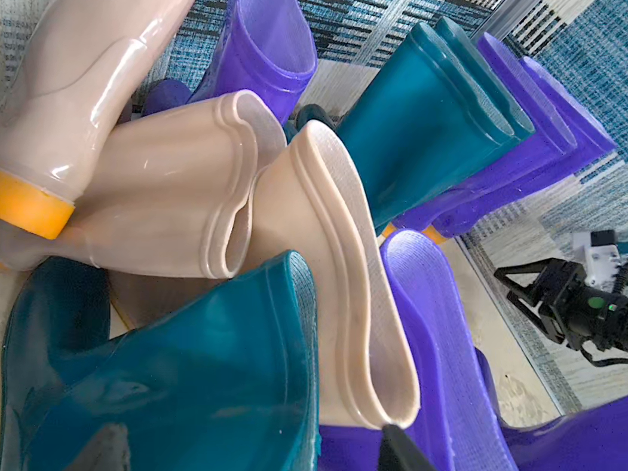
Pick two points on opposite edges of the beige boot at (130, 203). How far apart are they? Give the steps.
Physical size ≈ 11.8 cm
Opposite edges: (128, 272), (133, 121)
Apparent size = sqrt((133 - 128)^2 + (272 - 121)^2) = 151 px
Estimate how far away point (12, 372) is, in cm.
31.3
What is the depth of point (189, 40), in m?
0.534
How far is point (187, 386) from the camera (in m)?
0.232
